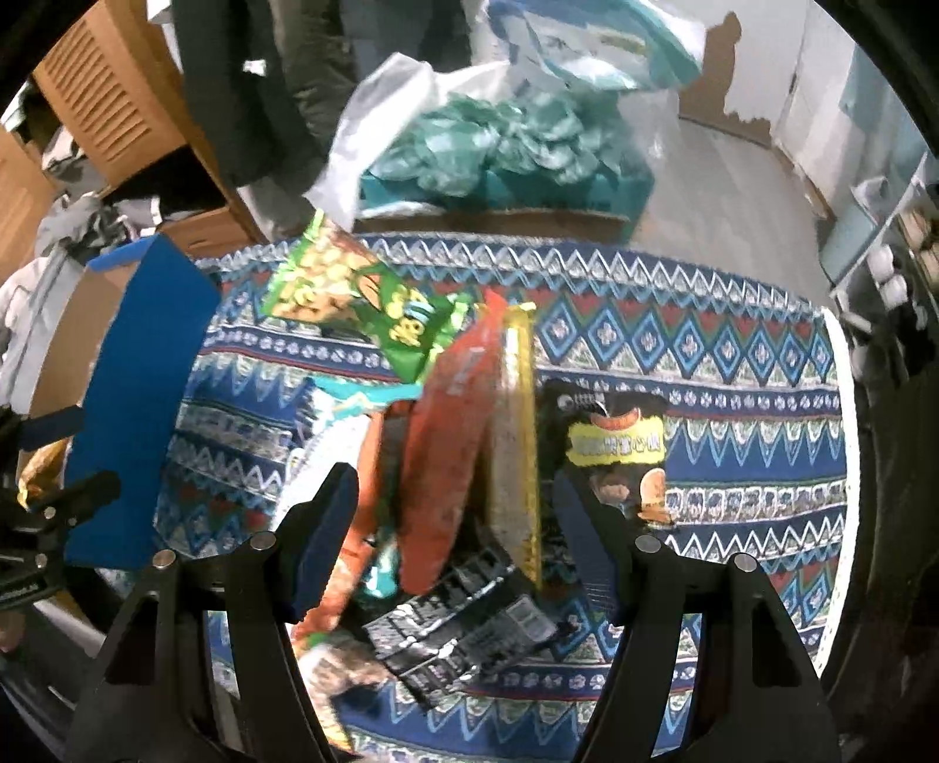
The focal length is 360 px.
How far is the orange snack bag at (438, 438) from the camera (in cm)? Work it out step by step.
Physical size ≈ 3.4 cm
Endpoints: (408, 430), (479, 450)
Apparent size = sqrt((479 - 408)^2 + (450 - 430)^2) = 74 px
Distance from the camera = focal length * physical size / apparent size = 360 * 3.4 / 74 = 16.5 cm
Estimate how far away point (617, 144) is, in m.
0.285
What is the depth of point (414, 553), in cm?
14.4
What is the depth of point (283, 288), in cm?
21.0
